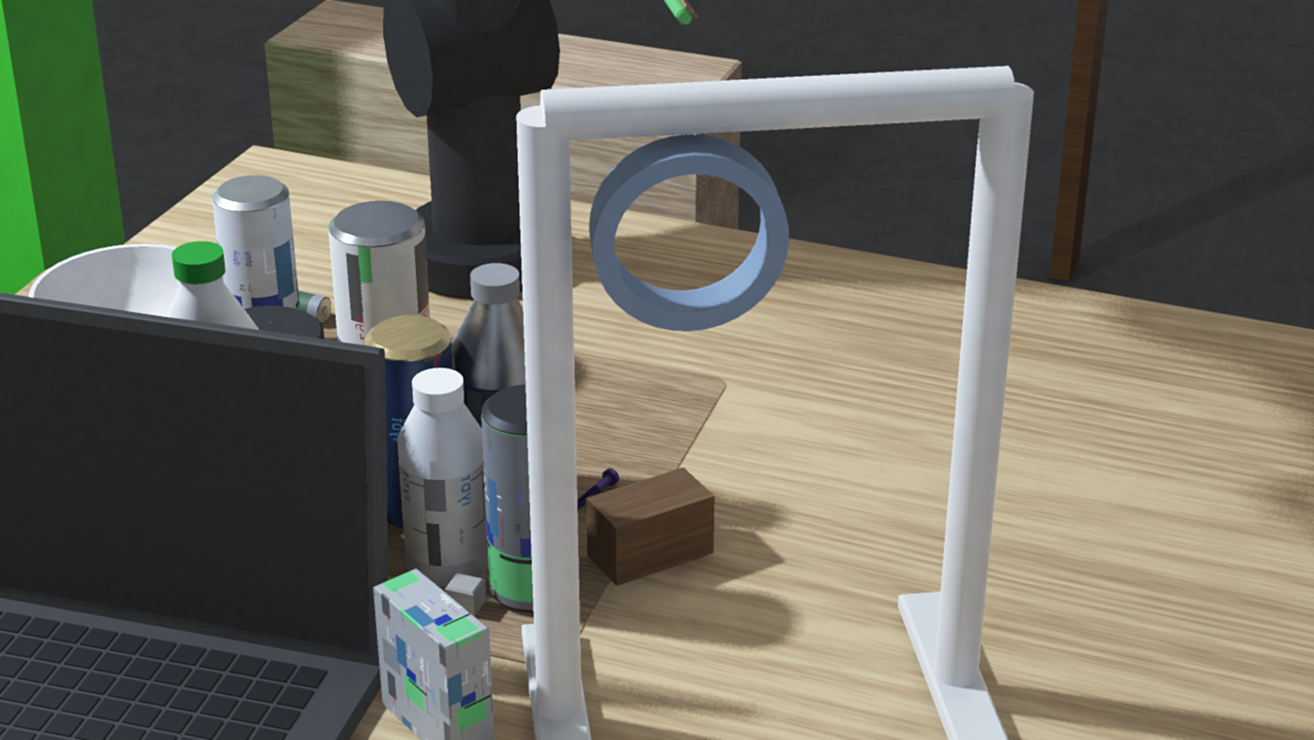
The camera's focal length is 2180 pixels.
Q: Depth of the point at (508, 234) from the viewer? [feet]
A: I'd say 5.5ft.
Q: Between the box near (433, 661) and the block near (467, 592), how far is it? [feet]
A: The distance is about 0.4ft.
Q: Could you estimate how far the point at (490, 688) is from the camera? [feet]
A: Around 3.9ft.
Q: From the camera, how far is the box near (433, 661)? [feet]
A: 3.8ft from the camera.
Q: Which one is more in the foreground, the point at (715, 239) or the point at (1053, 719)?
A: The point at (1053, 719) is closer to the camera.
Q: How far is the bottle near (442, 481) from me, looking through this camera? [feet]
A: 4.3ft from the camera.
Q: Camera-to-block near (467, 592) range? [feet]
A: 4.3ft or so.
